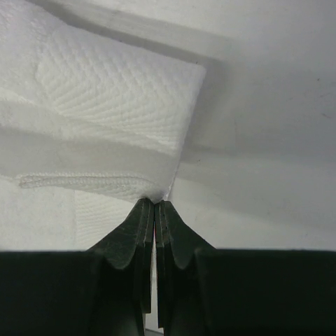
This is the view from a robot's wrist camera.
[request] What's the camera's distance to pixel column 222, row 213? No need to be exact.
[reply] about 20 centimetres
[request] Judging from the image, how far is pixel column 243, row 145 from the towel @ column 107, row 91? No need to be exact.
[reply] about 8 centimetres
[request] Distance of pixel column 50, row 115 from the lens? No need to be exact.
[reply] about 17 centimetres
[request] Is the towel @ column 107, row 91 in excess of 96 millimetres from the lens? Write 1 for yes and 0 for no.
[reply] 1
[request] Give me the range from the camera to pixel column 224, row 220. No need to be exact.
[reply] about 21 centimetres
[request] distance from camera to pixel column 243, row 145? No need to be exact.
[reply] about 16 centimetres
